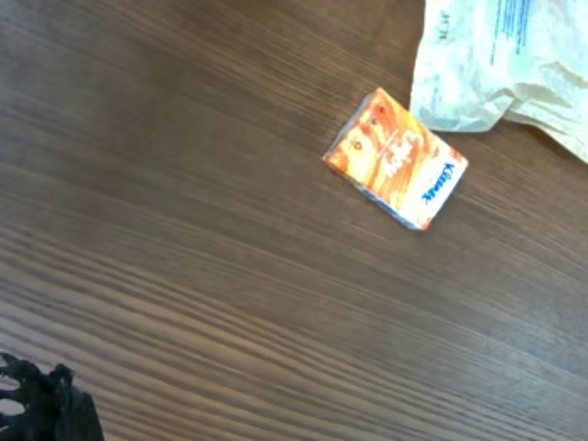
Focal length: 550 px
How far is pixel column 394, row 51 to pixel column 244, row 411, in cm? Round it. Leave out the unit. 24
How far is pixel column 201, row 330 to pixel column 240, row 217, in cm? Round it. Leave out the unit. 7
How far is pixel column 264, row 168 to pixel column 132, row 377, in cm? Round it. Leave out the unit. 14
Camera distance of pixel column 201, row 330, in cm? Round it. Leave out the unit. 33
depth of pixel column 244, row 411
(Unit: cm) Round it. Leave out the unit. 34
